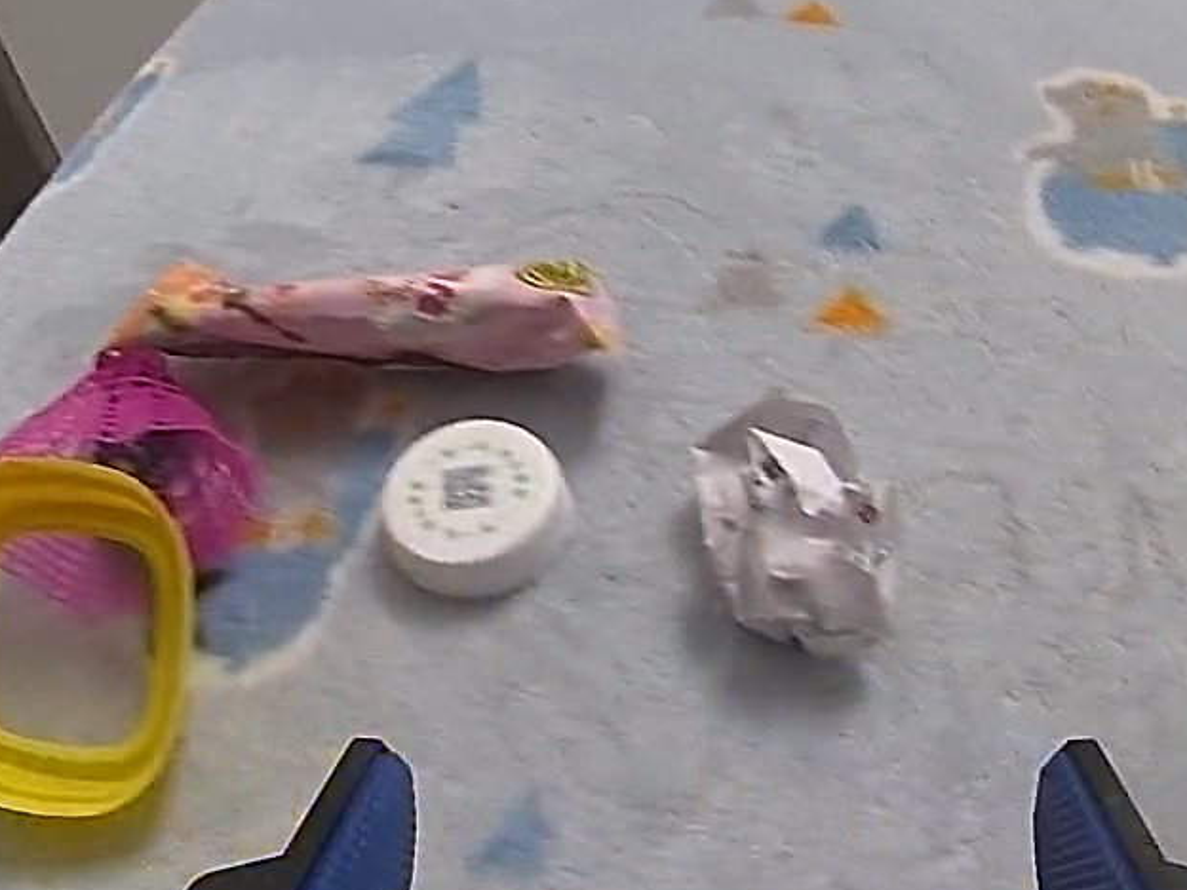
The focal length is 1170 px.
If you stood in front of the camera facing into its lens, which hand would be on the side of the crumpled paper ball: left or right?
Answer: Left
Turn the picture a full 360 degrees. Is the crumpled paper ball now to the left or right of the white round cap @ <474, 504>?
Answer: Right
